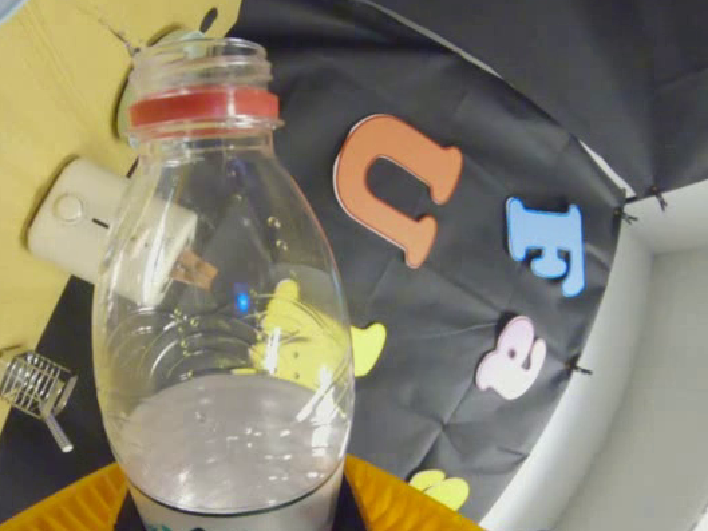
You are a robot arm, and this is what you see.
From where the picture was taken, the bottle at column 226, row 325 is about 85 mm away.
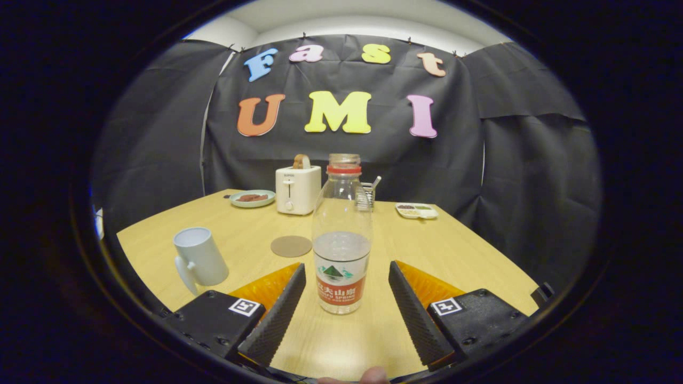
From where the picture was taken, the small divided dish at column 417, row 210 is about 597 mm away.
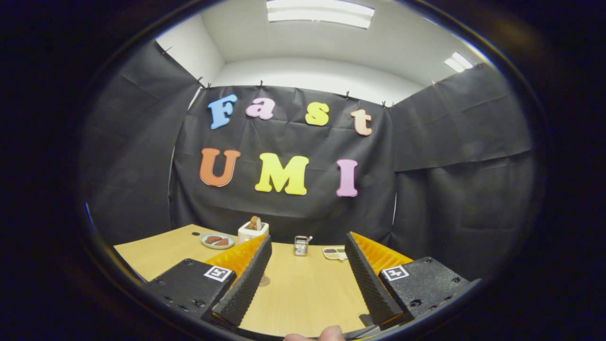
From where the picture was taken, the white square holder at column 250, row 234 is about 606 mm away.
